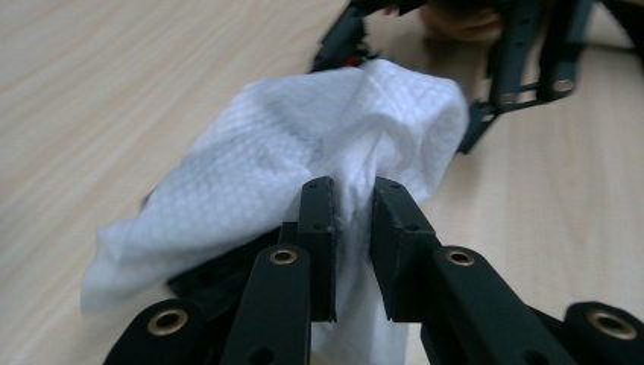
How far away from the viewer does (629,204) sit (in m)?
0.177

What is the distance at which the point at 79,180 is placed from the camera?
146 mm

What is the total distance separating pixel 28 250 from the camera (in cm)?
12.7

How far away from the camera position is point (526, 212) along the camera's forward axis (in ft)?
0.544

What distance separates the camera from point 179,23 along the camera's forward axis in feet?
0.716

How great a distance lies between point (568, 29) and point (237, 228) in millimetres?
154

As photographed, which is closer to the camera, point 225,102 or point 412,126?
point 412,126

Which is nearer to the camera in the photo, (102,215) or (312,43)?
(102,215)

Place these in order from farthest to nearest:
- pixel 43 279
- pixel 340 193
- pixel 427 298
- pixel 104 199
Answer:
pixel 104 199 → pixel 43 279 → pixel 340 193 → pixel 427 298

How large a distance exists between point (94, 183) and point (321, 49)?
12.2 centimetres

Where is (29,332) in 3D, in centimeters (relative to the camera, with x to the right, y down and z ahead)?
(-10.0, 5.1, 11.2)

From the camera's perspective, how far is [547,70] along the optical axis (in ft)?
0.472

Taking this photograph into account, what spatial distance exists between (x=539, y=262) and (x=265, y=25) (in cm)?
21.7

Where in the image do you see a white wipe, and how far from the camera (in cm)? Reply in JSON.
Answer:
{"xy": [304, 160], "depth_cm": 10.2}

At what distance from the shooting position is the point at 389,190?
0.301 ft

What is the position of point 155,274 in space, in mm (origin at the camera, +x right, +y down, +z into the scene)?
(-49, 27, 97)

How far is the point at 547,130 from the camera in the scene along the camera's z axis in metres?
0.204
